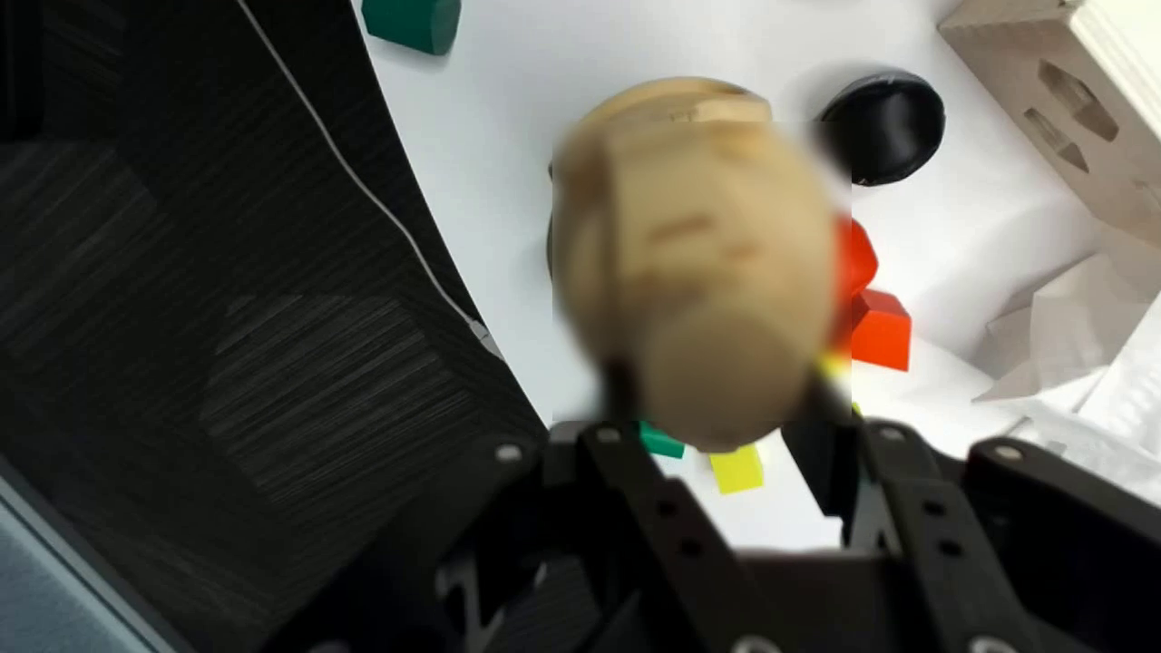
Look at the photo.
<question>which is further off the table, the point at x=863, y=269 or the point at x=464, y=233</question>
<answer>the point at x=863, y=269</answer>
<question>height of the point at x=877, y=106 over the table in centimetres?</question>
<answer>3.8cm</answer>
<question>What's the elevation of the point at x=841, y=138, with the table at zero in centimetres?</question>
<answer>3.1cm</answer>
